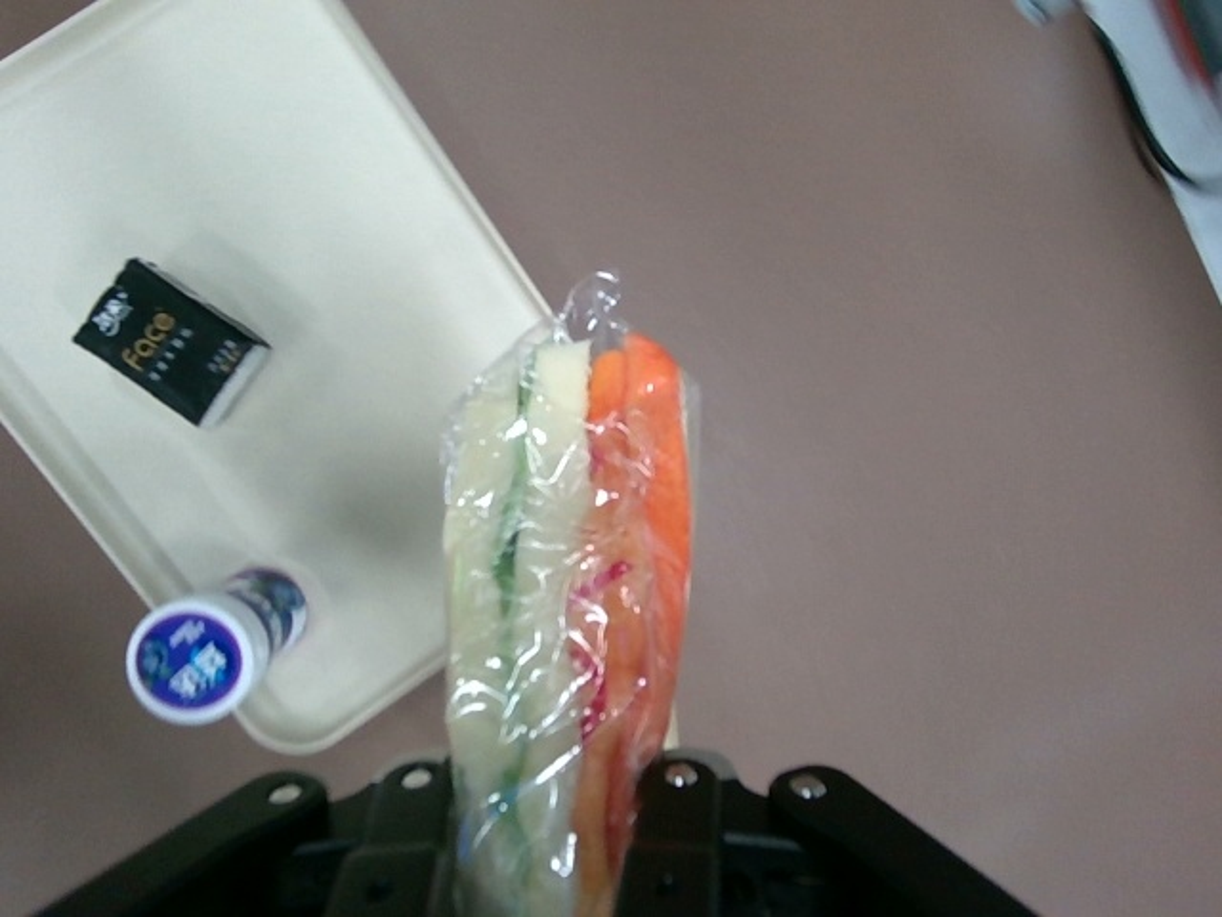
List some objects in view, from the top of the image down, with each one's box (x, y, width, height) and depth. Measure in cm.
white plastic tray: [0, 0, 546, 753], 39.2 cm
small black box: [73, 260, 196, 166], 36.4 cm
white bottle with blue lid: [126, 567, 181, 159], 31.5 cm

